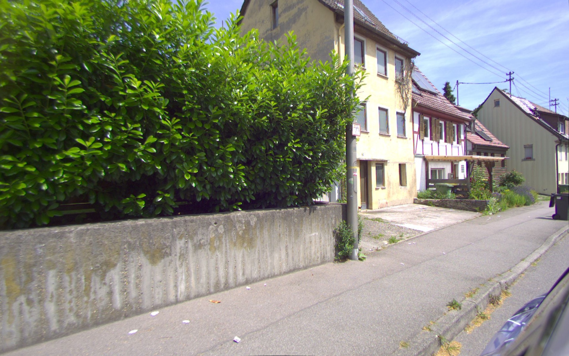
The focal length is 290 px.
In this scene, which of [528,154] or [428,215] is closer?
[428,215]

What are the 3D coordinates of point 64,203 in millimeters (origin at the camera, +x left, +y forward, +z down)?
(2393, 3255, 308)

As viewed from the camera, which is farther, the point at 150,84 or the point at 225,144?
the point at 225,144

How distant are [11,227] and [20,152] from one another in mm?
701

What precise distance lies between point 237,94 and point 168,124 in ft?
2.66

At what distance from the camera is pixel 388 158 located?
42.3 feet

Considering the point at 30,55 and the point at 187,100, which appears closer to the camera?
the point at 30,55

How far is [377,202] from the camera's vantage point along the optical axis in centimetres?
1207

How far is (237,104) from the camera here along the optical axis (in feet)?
11.3

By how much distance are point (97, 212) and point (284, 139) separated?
7.71ft

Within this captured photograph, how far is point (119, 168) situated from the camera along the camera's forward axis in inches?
126

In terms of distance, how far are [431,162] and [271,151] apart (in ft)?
46.5

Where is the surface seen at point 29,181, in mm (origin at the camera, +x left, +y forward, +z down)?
(2043, 2388, 53)

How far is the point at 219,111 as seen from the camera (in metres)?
3.20

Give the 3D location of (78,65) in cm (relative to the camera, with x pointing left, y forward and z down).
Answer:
(164, 239, -85)

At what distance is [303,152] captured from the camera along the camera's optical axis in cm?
409

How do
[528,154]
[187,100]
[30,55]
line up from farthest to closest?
[528,154], [187,100], [30,55]

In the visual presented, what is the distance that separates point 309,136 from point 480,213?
10367 millimetres

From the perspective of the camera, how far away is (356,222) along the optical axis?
8.28 meters

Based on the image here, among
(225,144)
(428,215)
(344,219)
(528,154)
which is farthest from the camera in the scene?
(528,154)

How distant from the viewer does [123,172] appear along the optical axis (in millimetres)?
2965

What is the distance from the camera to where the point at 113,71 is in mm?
2671

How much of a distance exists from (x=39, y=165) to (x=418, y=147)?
15.2 metres
